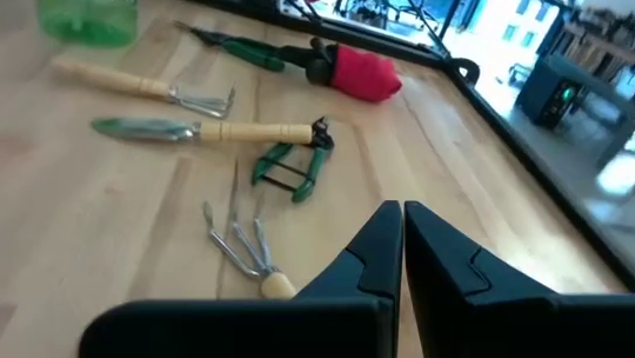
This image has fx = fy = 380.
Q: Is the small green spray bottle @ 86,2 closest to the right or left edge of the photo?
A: left
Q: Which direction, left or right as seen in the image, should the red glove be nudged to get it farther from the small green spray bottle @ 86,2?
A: right
